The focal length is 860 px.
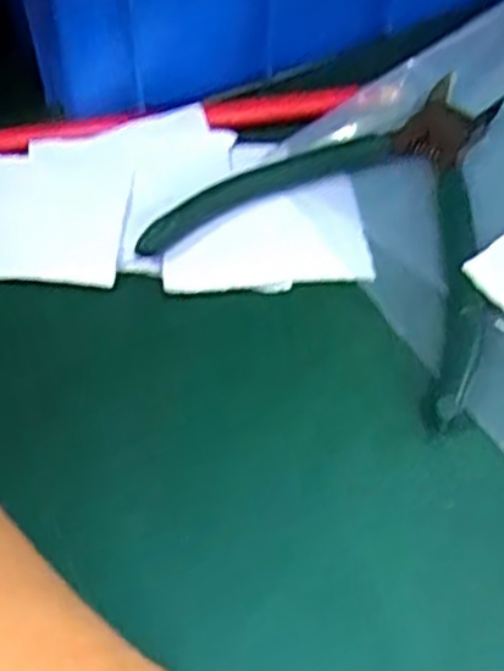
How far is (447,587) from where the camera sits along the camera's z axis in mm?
248

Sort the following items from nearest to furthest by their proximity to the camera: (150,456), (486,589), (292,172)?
(486,589) → (150,456) → (292,172)

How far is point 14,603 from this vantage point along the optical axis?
0.581 ft

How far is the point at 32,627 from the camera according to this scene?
0.174m

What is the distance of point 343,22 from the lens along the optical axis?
13.89 inches

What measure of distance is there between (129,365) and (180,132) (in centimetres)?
9.3

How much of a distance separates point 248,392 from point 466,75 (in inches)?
6.34

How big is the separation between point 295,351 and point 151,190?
77 millimetres

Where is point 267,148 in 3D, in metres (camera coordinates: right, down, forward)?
(0.005, -0.069, 0.330)

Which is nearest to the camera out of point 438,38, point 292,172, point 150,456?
point 150,456

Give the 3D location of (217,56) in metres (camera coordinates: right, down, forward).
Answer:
(-0.013, -0.105, 0.337)

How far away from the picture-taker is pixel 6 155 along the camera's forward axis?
1.057ft

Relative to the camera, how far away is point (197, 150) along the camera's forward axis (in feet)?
1.051

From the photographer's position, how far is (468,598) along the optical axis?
0.810 ft

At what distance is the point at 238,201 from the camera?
0.315 meters

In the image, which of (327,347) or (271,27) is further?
(271,27)

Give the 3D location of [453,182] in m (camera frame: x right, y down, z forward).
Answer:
(0.071, -0.054, 0.320)

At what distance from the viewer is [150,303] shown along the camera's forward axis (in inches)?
11.70

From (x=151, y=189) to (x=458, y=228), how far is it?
10.7 centimetres

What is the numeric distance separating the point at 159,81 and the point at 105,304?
0.094m

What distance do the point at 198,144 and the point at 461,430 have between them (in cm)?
14.2

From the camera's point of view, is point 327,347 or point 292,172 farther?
point 292,172

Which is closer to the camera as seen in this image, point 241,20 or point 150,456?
point 150,456
